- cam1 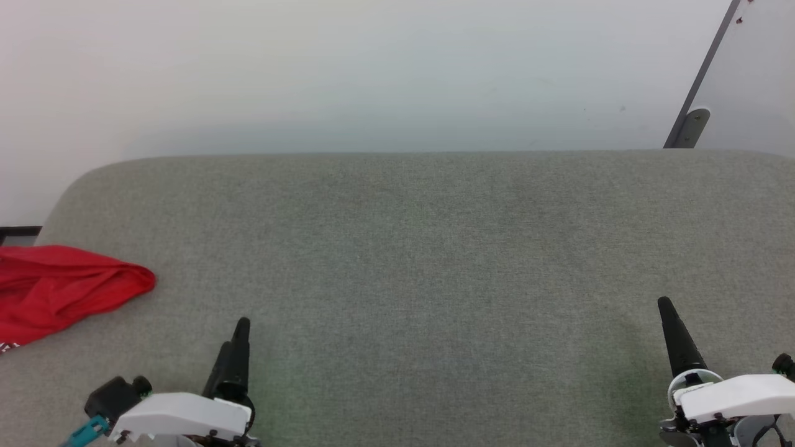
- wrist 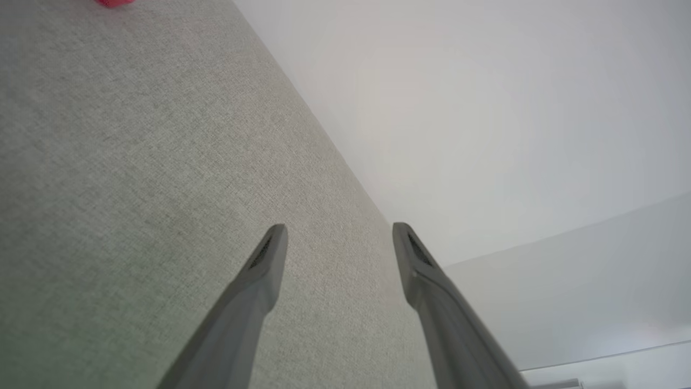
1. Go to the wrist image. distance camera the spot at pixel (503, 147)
Roughly 0.554 m from the viewpoint.
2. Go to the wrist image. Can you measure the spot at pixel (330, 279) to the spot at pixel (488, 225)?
My estimate is 0.609 m.
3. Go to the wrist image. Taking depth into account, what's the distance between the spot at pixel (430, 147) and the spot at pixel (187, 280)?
~0.531 m
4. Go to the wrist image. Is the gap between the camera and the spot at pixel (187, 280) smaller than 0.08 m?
no
